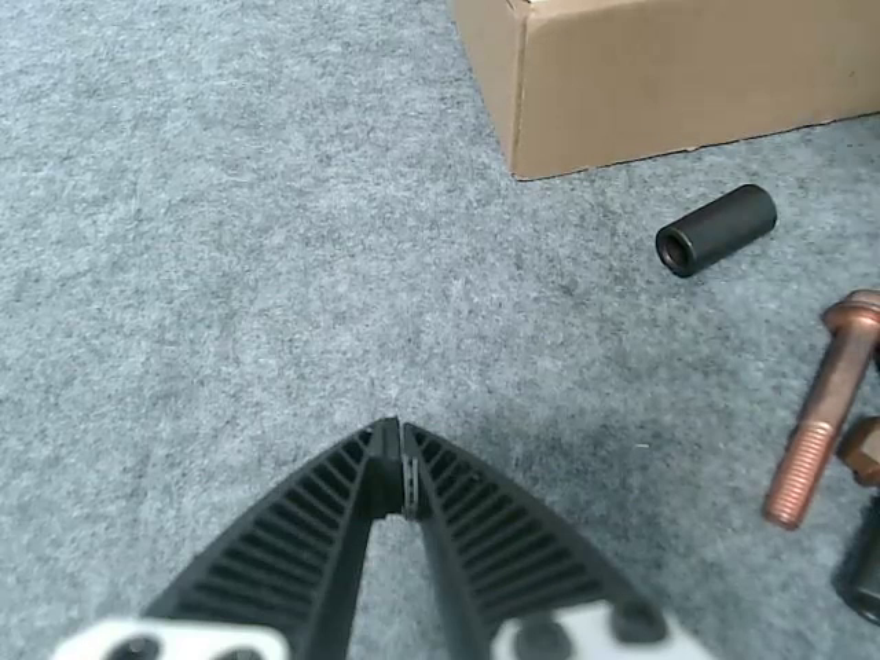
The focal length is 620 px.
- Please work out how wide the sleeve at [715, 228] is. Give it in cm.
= 1.7
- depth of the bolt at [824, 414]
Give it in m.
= 0.171
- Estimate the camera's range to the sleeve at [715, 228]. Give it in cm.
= 19.5
